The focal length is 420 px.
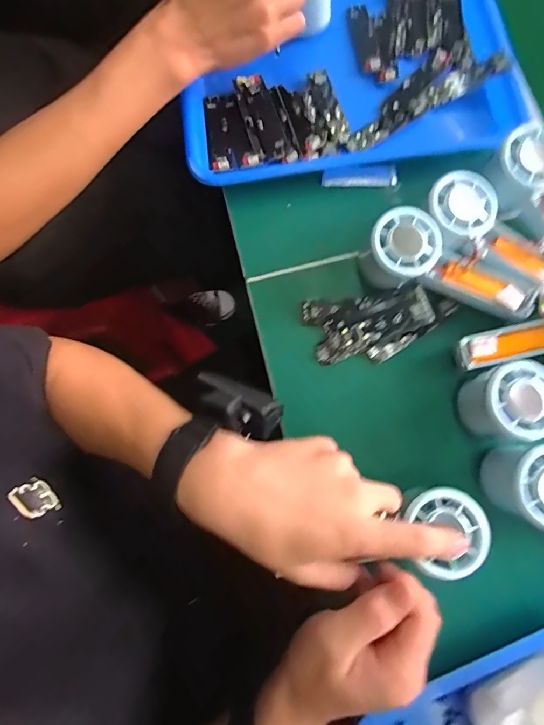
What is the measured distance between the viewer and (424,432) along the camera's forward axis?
0.378 m

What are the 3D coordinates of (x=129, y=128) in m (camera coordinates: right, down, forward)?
(-0.124, -0.206, 0.363)

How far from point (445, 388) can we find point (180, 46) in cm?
37.4

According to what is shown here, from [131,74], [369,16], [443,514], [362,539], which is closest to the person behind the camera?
[362,539]

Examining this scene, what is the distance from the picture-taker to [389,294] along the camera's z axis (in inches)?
14.68

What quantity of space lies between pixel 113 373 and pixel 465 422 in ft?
0.978

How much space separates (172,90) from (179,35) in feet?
0.138

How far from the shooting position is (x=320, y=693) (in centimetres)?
27.8

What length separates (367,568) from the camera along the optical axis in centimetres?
31.0

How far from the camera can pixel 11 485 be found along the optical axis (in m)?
0.264

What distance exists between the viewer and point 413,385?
391mm

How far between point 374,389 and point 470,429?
91 millimetres

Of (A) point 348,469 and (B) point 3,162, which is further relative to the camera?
(B) point 3,162

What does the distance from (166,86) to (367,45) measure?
0.228 meters

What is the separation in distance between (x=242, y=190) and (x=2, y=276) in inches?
11.43

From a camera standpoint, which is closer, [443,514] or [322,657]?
[322,657]

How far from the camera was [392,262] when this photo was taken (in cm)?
33.3

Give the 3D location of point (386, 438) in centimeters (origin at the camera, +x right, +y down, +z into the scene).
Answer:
(10.8, 7.0, 39.1)

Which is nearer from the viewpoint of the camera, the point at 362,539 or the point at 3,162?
the point at 362,539

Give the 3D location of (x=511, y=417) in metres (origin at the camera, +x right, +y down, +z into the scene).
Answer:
(0.178, 0.040, 0.305)

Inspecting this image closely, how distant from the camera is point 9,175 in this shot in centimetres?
32.8

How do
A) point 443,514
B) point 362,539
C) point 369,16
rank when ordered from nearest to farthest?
point 362,539 < point 443,514 < point 369,16

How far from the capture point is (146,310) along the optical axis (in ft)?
2.459
